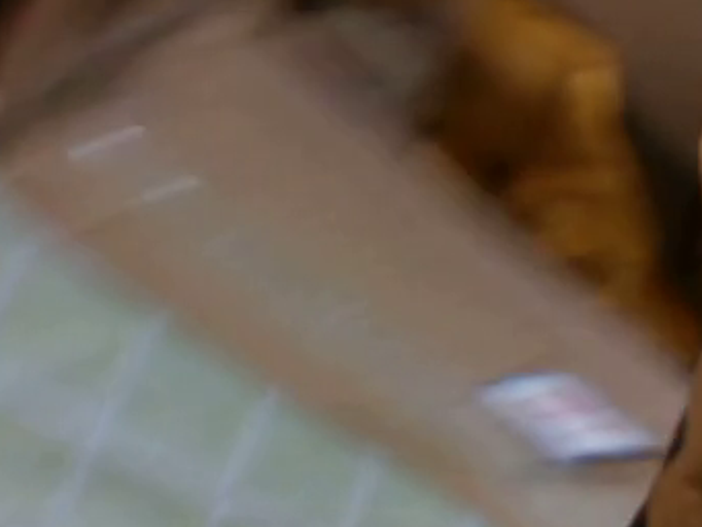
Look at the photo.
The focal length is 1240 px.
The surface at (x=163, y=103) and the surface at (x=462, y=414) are 127 millimetres apart.
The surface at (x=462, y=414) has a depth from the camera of 333 millimetres.
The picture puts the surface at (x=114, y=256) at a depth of 340 millimetres.
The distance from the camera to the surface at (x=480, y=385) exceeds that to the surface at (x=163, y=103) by 58 millimetres.
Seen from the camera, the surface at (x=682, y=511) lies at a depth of 112 millimetres.
